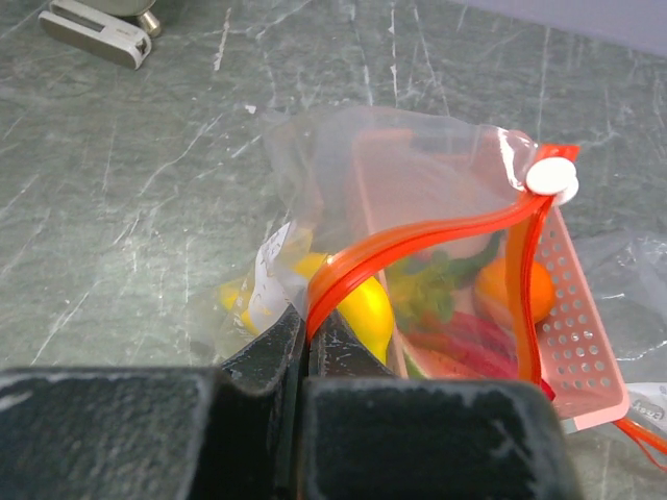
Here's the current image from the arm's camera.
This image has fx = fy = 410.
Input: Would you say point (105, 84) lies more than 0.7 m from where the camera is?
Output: no
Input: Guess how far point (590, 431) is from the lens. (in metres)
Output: 0.426
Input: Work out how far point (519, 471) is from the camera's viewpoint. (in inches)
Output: 1.2
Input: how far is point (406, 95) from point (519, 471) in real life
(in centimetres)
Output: 55.6
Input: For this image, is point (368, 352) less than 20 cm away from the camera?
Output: yes
